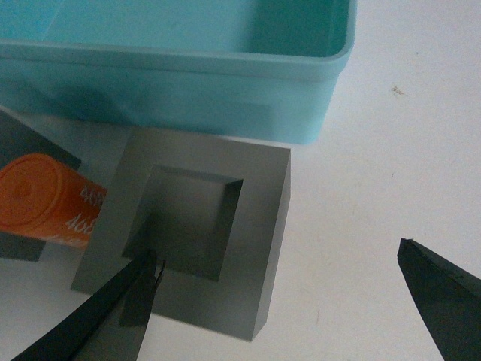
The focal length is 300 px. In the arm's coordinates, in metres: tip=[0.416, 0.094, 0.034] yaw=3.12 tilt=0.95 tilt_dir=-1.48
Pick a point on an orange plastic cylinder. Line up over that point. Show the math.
Orange plastic cylinder: at (50, 203)
Where the gripper would land: (270, 266)
Gap right in the image ≈ -0.119 m
Gap up in the image ≈ 0.033 m
Image right, in the arm's axes = (cos(yaw), sin(yaw)) = (cos(3.12), sin(3.12)) = (-1.000, 0.022)
Image up, in the arm's axes = (-sin(yaw), cos(yaw)) = (-0.022, -1.000)
Move = gap right * image right + gap up * image up = -0.119 * (-1.000, 0.022) + 0.033 * (-0.022, -1.000) = (0.118, -0.036) m
Goal = tip + move = (0.416, 0.094) + (0.118, -0.036) = (0.534, 0.058) m
Length of the move = sqrt(0.118^2 + (-0.036)^2) = 0.123 m
Already lined up (within 0.02 m)? 0.123 >= 0.02, so no
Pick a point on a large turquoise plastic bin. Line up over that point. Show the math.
Large turquoise plastic bin: at (239, 68)
Where the gripper would land: (270, 266)
Gap right in the image ≈ -0.013 m
Gap up in the image ≈ 0.097 m
Image right, in the arm's axes = (cos(yaw), sin(yaw)) = (cos(3.12), sin(3.12)) = (-1.000, 0.022)
Image up, in the arm's axes = (-sin(yaw), cos(yaw)) = (-0.022, -1.000)
Move = gap right * image right + gap up * image up = -0.013 * (-1.000, 0.022) + 0.097 * (-0.022, -1.000) = (0.011, -0.097) m
Goal = tip + move = (0.416, 0.094) + (0.011, -0.097) = (0.427, -0.003) m
Length of the move = sqrt(0.011^2 + (-0.097)^2) = 0.098 m
Already lined up (within 0.02 m)? 0.098 >= 0.02, so no
